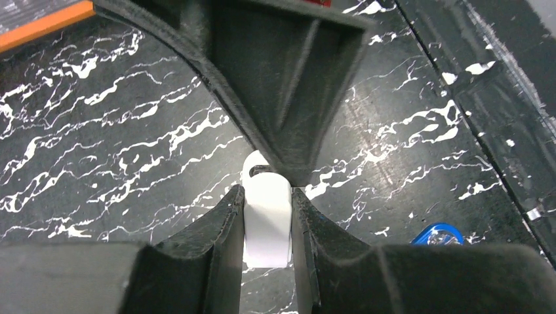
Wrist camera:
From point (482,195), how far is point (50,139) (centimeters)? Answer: 54.6 centimetres.
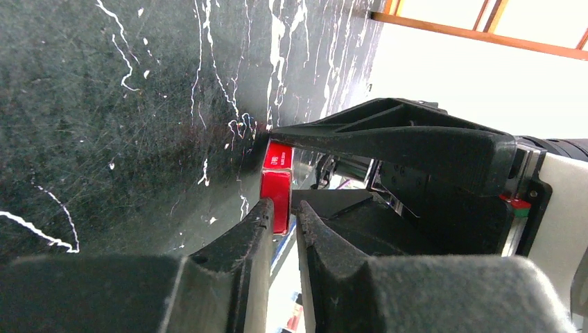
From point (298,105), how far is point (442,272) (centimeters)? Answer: 22.1 centimetres.
